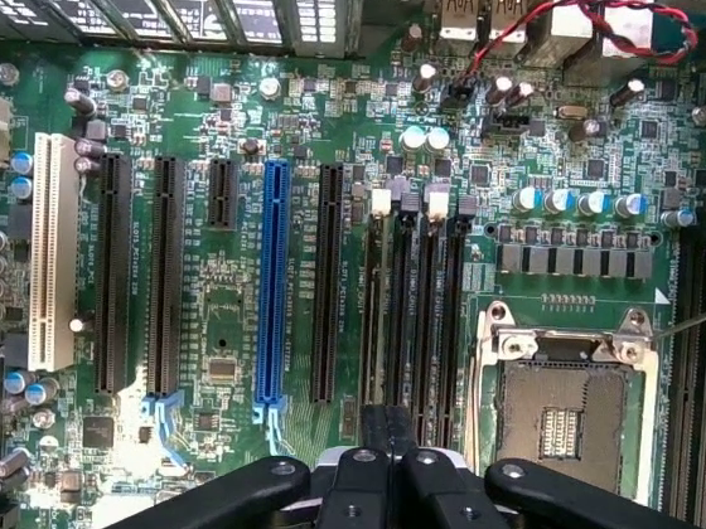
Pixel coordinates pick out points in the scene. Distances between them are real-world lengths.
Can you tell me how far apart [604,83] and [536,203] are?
2.13 inches

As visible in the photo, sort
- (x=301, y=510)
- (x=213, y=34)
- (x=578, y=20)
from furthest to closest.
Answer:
(x=213, y=34) → (x=578, y=20) → (x=301, y=510)

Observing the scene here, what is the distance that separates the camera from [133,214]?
18.7 cm

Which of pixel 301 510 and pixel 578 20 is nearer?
pixel 301 510

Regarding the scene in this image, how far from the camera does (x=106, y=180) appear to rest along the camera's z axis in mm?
179

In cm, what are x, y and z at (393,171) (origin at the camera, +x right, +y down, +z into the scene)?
(1.6, -3.6, 19.2)

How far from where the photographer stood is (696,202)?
19.8 cm

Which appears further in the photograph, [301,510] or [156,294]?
[156,294]

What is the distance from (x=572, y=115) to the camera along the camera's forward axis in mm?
193

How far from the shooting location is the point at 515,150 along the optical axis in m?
0.195

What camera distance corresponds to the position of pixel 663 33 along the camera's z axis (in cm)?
19.0

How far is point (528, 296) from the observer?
194 millimetres

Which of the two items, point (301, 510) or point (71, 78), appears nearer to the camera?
point (301, 510)

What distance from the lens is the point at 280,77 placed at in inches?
7.53

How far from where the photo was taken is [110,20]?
172 mm

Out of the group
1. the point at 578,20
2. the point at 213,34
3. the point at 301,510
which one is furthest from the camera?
the point at 213,34

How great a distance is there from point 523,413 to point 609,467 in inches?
1.65

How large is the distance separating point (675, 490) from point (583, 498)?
0.471 ft

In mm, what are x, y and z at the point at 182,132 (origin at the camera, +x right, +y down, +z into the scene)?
(-65, -50, 189)

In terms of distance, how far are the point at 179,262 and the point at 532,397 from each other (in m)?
0.146

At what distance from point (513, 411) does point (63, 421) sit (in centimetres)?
17.5

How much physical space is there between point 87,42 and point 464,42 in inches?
5.50

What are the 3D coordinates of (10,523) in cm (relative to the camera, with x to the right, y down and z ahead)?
(-13.0, 9.9, 18.1)
